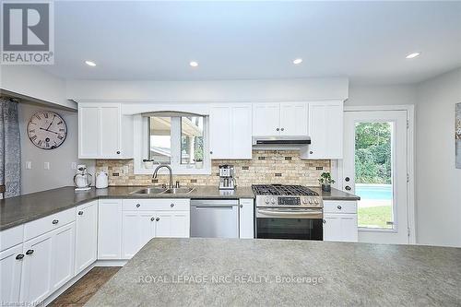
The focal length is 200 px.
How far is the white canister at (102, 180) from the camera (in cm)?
293.4
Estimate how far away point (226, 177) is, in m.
2.79
